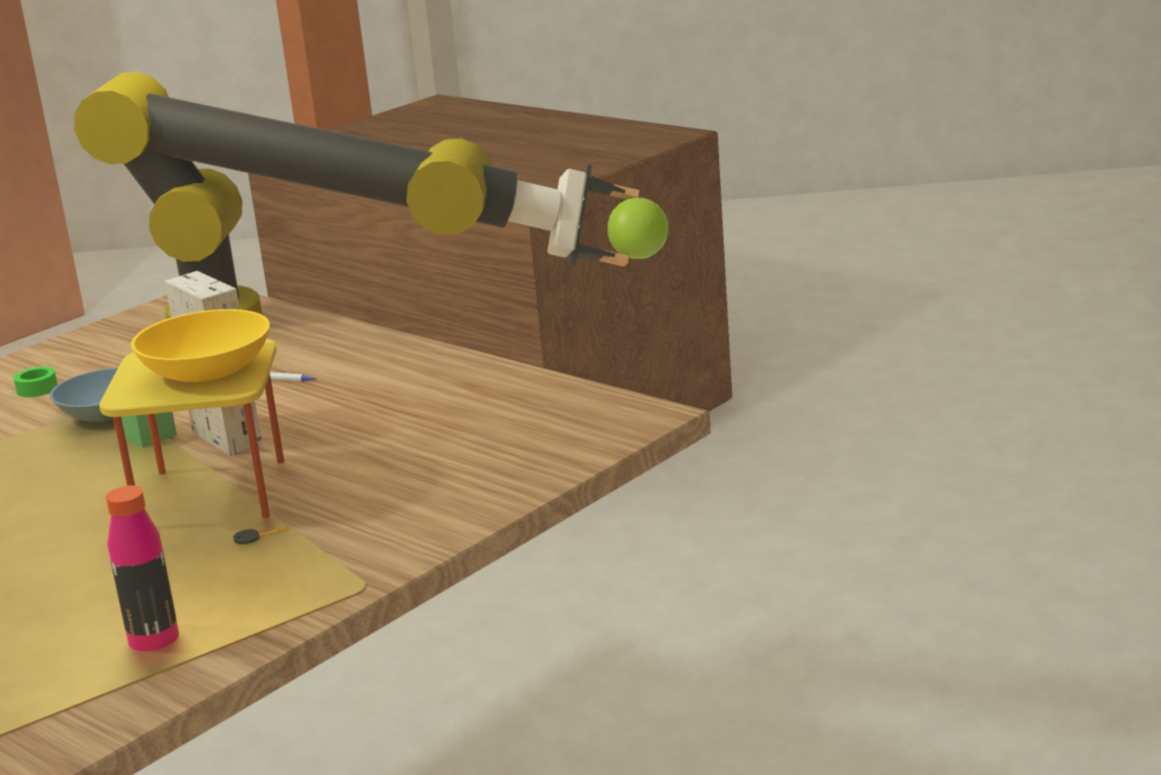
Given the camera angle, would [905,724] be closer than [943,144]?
Yes

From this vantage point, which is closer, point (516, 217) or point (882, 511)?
point (516, 217)

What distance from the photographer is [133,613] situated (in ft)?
4.76

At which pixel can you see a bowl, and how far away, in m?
[201, 341], 1.726 m

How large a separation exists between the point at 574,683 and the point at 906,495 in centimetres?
83.8

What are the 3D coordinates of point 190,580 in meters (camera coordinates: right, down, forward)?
(-0.348, 0.172, 1.575)

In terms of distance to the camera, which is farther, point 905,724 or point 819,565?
point 819,565

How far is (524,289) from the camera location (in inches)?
127.15

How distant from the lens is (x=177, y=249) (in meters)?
2.11

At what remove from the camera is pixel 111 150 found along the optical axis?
6.782 ft

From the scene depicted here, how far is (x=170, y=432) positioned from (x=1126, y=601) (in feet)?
5.50

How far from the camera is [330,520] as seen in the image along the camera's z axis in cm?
166.7

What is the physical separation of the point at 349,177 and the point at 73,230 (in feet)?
10.88

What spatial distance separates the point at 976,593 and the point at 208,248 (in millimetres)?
1466

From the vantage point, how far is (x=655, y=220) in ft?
6.79

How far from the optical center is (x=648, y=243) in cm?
207.0

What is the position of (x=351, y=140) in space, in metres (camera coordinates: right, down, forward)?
(-0.266, -0.287, 2.044)

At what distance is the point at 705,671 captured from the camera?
2773 millimetres
